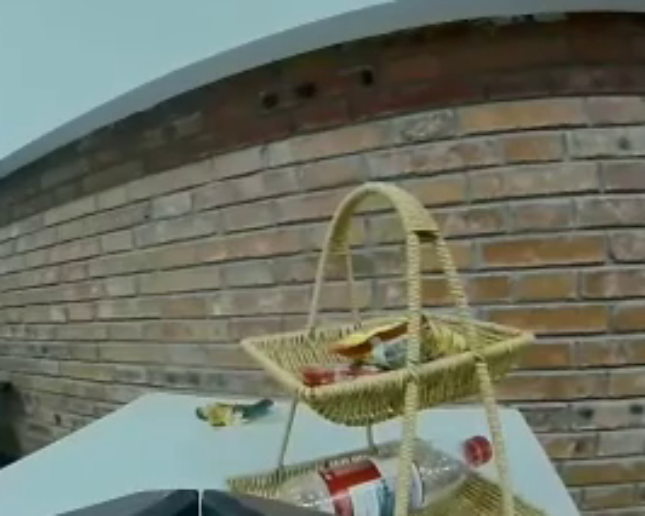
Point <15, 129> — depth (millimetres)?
It's roughly 731 millimeters from the lens.
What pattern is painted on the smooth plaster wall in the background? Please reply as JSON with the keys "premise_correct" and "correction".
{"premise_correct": false, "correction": "The wall in the background is made of exposed bricks rather than smooth plaster."}
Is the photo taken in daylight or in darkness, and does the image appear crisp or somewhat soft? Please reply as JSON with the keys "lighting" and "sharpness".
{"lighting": "daylight", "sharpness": "somewhat soft"}
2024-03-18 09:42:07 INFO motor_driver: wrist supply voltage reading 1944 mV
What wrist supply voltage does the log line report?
The log line reports a wrist supply voltage of 1944 mV.
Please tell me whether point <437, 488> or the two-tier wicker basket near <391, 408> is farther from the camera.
Point <437, 488>.
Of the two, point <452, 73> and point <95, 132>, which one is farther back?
Point <95, 132> sits farther back.
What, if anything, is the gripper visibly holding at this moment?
The gripper is not visibly holding anything.
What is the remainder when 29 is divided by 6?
The remainder is 5.
